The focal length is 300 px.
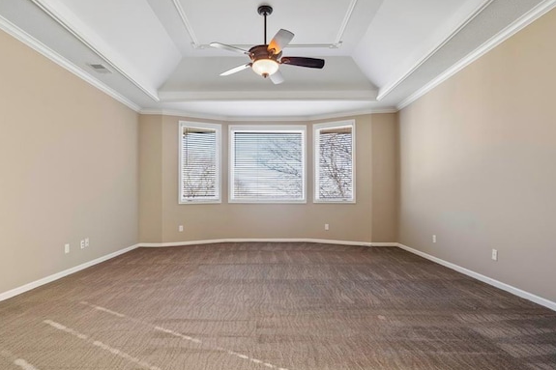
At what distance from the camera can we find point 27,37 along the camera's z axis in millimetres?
3128

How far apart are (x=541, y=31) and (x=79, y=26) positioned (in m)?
4.69

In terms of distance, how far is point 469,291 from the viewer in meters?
3.36

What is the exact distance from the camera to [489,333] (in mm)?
2364

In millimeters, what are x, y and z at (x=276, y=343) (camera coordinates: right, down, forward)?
(-17, 1157, 2171)

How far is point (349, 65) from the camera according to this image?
5140mm

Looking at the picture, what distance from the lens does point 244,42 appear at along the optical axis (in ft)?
14.7

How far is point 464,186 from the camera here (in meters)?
4.07

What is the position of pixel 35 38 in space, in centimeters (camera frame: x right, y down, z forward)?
(-268, -162, 319)

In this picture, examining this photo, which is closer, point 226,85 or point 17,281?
point 17,281

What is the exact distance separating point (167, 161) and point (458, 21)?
16.9 feet

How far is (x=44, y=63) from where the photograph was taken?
346 cm

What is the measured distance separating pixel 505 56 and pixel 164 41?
4.35 metres

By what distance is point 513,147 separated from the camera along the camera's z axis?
3.29 metres

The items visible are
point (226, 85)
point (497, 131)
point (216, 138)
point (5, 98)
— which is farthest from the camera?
point (216, 138)

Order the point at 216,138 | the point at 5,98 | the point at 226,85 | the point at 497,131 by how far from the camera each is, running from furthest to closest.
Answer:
the point at 216,138 > the point at 226,85 > the point at 497,131 > the point at 5,98

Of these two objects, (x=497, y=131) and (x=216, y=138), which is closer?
(x=497, y=131)

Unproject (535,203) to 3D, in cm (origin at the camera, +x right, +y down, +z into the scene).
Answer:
(252, 18, 303)

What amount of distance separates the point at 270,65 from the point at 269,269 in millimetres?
2717

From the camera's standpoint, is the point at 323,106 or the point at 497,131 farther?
the point at 323,106

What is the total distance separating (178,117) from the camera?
241 inches

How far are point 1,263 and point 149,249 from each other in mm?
2767

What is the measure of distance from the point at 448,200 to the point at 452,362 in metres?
2.96
